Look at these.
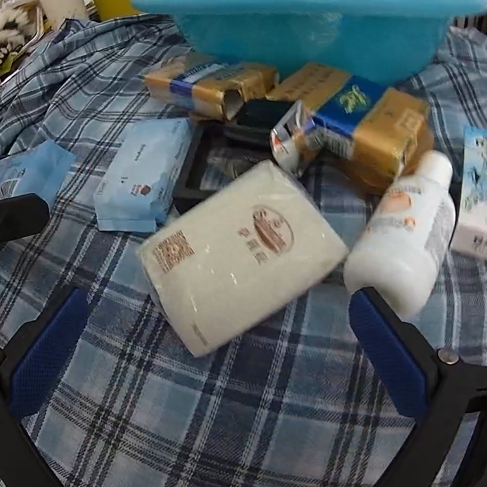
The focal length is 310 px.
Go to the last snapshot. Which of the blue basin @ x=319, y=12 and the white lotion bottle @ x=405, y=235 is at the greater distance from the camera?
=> the blue basin
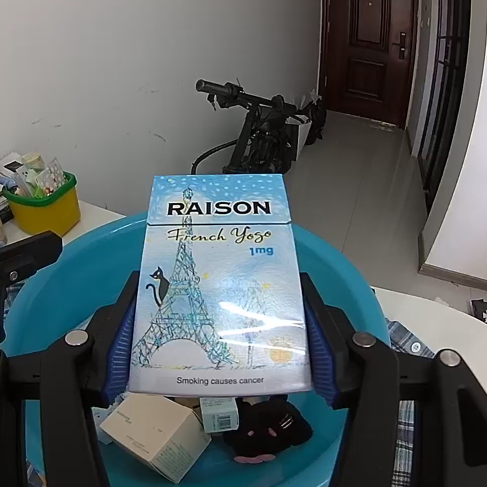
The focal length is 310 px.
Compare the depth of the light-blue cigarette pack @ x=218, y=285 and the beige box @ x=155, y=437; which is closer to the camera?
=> the light-blue cigarette pack
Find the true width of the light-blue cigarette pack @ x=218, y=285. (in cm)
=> 5.4 cm
